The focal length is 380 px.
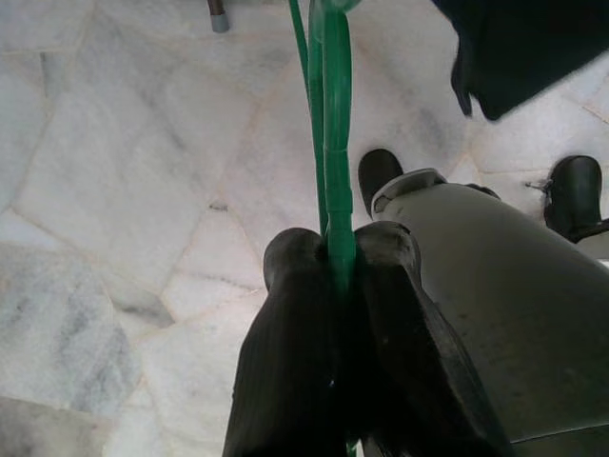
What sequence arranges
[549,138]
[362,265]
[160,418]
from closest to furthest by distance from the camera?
1. [362,265]
2. [549,138]
3. [160,418]

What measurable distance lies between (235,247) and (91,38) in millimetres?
409

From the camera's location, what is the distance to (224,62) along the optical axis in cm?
59.2

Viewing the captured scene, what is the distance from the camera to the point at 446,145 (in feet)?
1.894

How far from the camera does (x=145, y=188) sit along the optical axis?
25.58 inches

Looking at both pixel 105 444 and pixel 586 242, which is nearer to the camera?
pixel 586 242

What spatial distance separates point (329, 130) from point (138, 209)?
655 millimetres

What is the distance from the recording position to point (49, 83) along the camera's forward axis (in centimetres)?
63.5

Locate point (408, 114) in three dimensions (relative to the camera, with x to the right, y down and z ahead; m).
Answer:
(0.158, -0.171, 0.576)

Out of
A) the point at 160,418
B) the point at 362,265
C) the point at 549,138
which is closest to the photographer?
the point at 362,265

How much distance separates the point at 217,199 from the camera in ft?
2.093

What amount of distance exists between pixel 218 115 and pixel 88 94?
8.96 inches

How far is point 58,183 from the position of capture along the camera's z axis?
0.668 metres

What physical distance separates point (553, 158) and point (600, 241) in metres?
0.141

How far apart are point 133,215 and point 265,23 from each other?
383 millimetres

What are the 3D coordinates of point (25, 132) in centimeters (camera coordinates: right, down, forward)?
(-48.5, -16.5, 65.7)

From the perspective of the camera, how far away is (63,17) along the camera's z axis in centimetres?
61.1

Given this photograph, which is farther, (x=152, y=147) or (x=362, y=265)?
(x=152, y=147)

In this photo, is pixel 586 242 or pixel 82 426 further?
pixel 82 426

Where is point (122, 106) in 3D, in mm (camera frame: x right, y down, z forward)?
(-300, -201, 626)

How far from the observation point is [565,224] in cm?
57.3

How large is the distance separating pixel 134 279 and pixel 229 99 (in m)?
0.357

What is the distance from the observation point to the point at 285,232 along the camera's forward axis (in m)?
0.086
